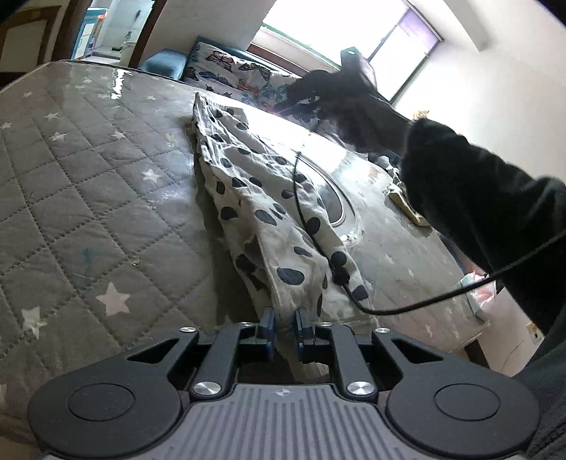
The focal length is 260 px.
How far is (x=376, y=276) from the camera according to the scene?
1.247ft

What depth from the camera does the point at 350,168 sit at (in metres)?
0.715

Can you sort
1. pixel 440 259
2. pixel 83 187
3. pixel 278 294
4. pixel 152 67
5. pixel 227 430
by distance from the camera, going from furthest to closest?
pixel 152 67 → pixel 440 259 → pixel 83 187 → pixel 278 294 → pixel 227 430

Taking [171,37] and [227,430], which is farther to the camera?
[171,37]

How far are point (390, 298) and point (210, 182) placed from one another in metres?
0.290

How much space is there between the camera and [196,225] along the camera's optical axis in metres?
0.255

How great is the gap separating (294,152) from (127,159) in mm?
379

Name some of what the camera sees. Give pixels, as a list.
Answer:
- window (328, 32)

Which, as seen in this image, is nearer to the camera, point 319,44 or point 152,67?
point 152,67

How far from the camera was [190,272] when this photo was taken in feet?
0.705

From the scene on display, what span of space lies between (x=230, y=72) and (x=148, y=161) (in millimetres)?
1656

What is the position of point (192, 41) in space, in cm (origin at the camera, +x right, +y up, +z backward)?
(-68.3, 155.7, -141.8)

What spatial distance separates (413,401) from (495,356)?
242.0 cm

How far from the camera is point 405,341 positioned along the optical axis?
83 mm

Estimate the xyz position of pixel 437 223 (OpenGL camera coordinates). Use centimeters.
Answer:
(21.4, 3.6, -32.0)

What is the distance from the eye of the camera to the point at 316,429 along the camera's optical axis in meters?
0.048

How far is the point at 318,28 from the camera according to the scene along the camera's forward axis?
2046 millimetres

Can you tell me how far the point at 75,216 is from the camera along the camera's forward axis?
17.6 centimetres
